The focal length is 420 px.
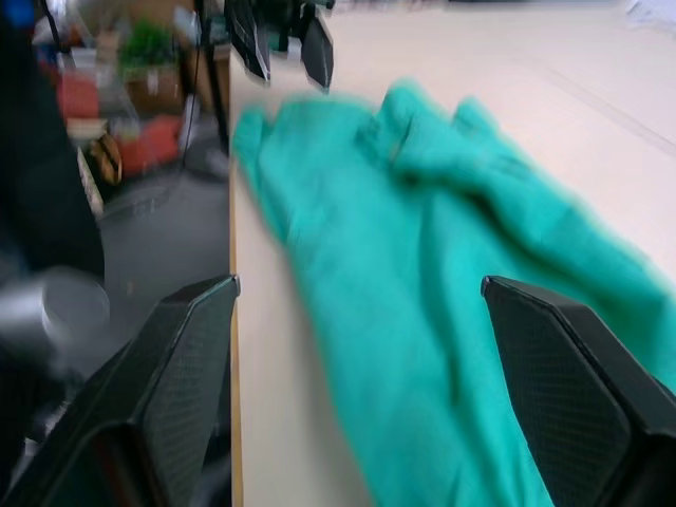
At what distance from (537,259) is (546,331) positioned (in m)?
0.177

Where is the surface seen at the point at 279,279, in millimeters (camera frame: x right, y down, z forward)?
(-33, 16, 227)

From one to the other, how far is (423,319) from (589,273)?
0.093m

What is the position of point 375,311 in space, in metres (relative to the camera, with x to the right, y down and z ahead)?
(0.017, 0.030, 0.200)

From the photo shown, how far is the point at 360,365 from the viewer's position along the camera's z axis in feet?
0.577

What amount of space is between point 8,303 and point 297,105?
311mm

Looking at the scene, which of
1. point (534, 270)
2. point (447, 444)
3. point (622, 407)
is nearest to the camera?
point (622, 407)

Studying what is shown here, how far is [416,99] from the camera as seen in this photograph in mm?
363

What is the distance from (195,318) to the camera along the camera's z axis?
74 mm

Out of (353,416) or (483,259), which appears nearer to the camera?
(353,416)

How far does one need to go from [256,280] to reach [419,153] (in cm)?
14.8

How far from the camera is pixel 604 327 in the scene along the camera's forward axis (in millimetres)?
68

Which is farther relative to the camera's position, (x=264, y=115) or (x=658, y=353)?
(x=264, y=115)

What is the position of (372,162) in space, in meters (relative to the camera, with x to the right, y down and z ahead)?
(0.024, -0.066, 0.312)

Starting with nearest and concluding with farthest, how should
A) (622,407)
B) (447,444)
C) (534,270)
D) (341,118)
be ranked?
1. (622,407)
2. (447,444)
3. (534,270)
4. (341,118)

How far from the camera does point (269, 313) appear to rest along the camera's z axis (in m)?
0.209

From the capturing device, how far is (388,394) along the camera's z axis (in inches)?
6.55

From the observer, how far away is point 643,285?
196 mm

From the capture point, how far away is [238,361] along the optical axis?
0.624 feet

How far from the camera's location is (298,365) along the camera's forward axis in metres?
0.185

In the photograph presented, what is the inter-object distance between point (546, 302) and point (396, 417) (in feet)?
0.335

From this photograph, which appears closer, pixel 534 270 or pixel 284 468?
pixel 284 468
